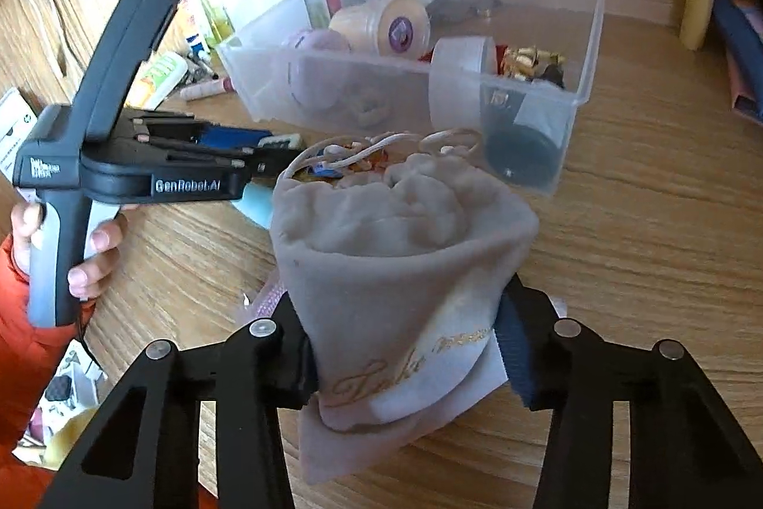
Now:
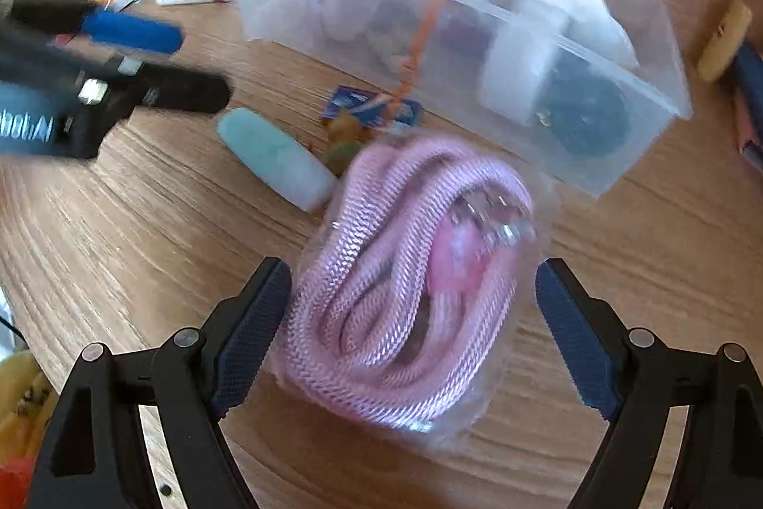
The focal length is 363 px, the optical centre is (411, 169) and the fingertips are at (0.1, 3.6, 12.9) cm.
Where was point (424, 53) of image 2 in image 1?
[387, 105]
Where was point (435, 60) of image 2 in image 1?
[398, 108]
